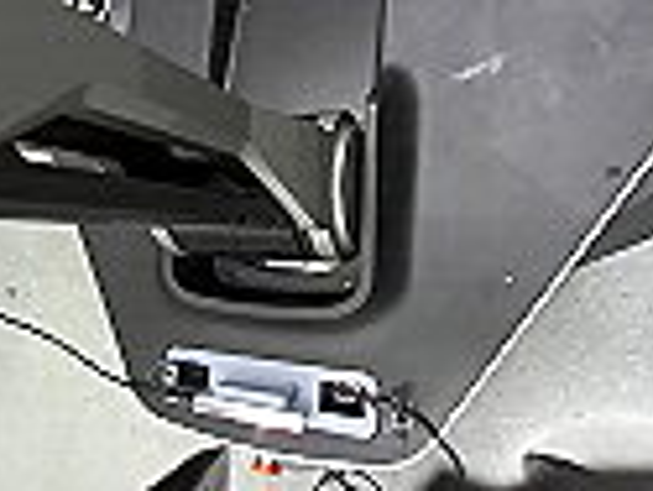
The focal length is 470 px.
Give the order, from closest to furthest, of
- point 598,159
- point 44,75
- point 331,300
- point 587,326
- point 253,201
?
1. point 44,75
2. point 253,201
3. point 598,159
4. point 331,300
5. point 587,326

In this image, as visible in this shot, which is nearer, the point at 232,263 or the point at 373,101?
the point at 373,101

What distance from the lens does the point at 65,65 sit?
150mm

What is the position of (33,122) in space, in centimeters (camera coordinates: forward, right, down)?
(14.4, -9.1, -3.8)

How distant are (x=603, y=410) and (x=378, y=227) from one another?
0.448 m

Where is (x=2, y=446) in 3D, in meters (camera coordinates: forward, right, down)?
(1.097, -0.770, 0.480)

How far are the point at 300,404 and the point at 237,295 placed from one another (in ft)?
0.400

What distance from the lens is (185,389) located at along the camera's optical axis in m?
0.457

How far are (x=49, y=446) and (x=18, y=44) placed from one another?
1156mm

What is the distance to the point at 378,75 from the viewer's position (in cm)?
42.2

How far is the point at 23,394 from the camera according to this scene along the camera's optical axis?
1.065m

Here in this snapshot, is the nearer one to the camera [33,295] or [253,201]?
[253,201]

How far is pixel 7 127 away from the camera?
5.33 inches

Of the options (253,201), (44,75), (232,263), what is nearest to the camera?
(44,75)

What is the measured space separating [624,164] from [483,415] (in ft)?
1.448

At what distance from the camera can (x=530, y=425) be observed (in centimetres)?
65.6

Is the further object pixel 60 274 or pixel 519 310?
pixel 60 274

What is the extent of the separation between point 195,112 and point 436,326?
25.4cm

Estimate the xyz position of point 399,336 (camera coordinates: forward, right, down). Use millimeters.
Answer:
(392, 60, 76)

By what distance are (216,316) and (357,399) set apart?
0.164m

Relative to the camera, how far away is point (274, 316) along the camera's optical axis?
0.407 meters

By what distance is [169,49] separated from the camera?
531 mm

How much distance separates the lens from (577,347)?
2.077 ft
